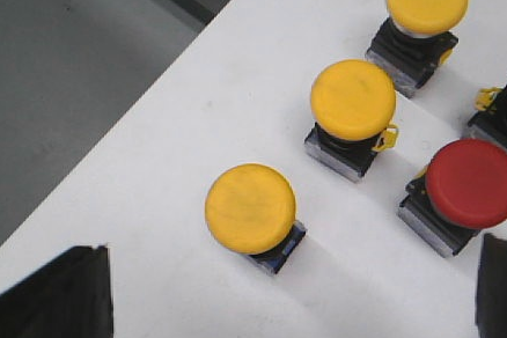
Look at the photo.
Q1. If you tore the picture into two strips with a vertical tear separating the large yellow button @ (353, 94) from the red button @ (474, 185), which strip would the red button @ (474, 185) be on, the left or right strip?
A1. right

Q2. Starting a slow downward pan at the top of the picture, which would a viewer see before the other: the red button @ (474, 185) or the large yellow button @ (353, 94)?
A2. the large yellow button

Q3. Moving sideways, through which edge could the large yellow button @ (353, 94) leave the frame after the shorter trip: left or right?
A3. right

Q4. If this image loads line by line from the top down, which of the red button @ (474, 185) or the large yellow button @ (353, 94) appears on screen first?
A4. the large yellow button

